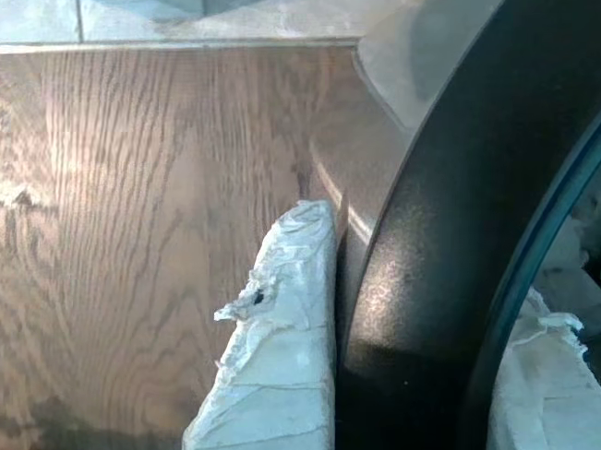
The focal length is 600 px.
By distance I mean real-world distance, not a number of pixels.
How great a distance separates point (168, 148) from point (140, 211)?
0.061 metres

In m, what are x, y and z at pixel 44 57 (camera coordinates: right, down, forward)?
(-0.210, -0.138, 0.513)

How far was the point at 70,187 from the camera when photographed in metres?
0.529

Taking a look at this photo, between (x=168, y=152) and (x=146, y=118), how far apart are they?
0.033m

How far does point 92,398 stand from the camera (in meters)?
0.563

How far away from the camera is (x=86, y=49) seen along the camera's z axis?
507 millimetres

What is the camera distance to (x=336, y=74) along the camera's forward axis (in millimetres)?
478

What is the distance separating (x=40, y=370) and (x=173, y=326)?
0.468 feet

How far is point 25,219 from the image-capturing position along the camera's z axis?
1.776 ft

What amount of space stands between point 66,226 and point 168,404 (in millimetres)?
185

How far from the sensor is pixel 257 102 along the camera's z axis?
0.490 m

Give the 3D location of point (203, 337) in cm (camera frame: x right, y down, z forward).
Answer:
(-8.6, 10.1, 53.2)

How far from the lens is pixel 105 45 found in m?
0.504

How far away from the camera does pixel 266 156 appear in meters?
0.496

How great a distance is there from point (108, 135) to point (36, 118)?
0.065 metres

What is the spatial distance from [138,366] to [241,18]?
317 mm

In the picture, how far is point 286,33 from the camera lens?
478 millimetres

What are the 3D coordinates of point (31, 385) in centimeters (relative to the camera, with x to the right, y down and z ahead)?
(-25.5, 15.4, 57.3)
